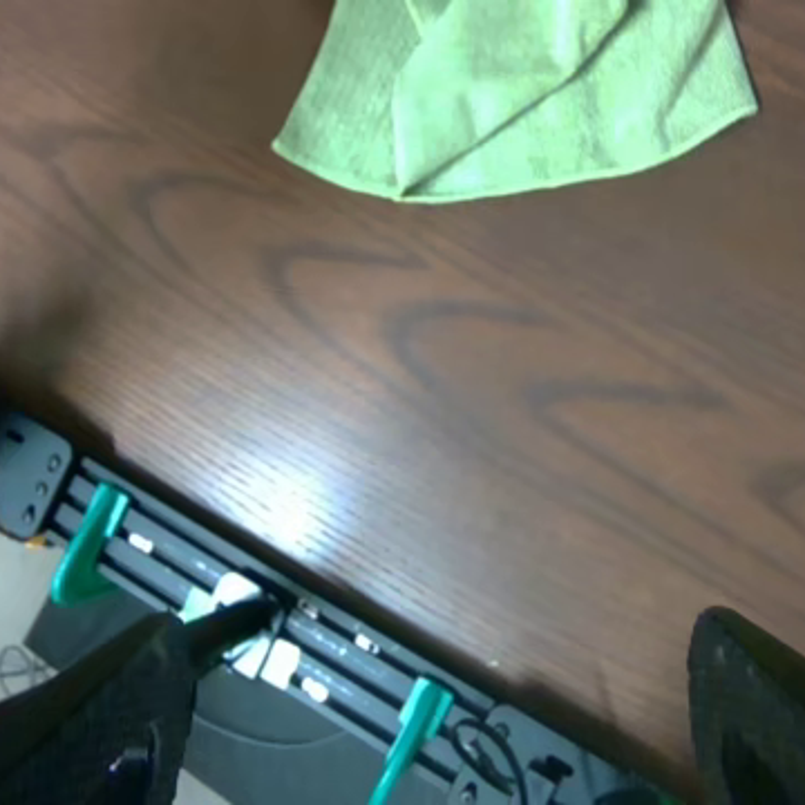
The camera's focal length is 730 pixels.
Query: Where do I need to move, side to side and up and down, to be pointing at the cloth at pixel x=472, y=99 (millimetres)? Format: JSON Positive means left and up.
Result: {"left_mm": -23, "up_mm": 54}
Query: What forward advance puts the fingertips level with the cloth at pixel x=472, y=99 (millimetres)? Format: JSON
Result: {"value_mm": 404}
